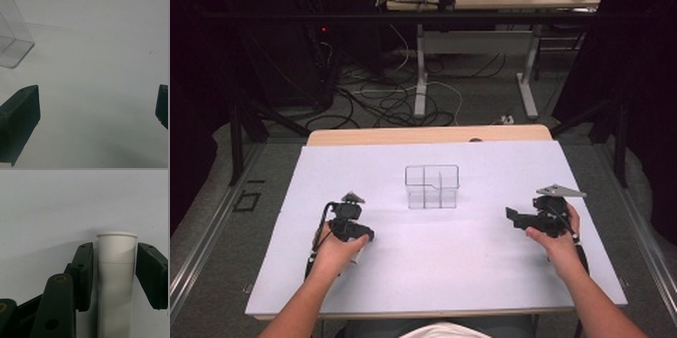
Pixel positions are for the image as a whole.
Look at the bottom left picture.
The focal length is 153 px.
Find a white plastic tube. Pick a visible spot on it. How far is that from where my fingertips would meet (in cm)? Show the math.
Where the fingertips would meet: pixel (117, 264), depth ~ 11.4 cm
White plastic tube: pixel (115, 275), depth ~ 8.7 cm
Forward = object depth - fingertip depth = 8.7 - 11.4 = -2.7 cm
Right of the fingertips ~ -0.3 cm
Down from the fingertips ~ 0.5 cm
Straight-line distance = sqrt(forward**2 + right**2 + down**2) = sqrt((-2.7)**2 + (-0.3)**2 + 0.5**2) = 2.8 cm
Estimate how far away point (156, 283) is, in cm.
7.6
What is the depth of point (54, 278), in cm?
6.9
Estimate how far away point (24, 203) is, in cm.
10.7
